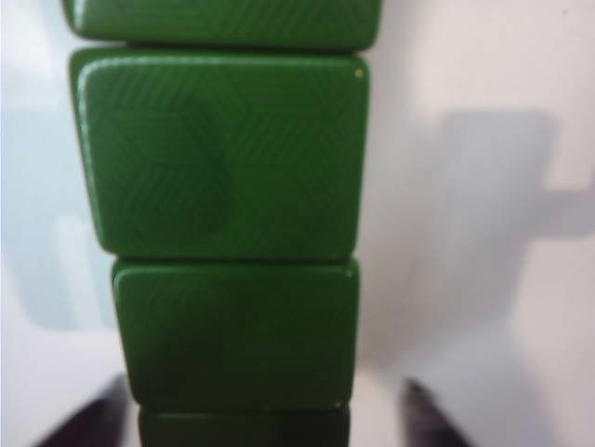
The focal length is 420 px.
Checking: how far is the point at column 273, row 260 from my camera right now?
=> The camera is 7.2 cm from the point at column 273, row 260.
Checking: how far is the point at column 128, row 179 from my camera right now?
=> The camera is 6.6 cm from the point at column 128, row 179.
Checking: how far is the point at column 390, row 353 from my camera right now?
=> The camera is 13.4 cm from the point at column 390, row 353.
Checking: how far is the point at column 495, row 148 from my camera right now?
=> The camera is 10.9 cm from the point at column 495, row 148.
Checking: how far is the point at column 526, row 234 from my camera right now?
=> The camera is 11.8 cm from the point at column 526, row 234.
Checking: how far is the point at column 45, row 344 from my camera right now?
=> The camera is 13.3 cm from the point at column 45, row 344.
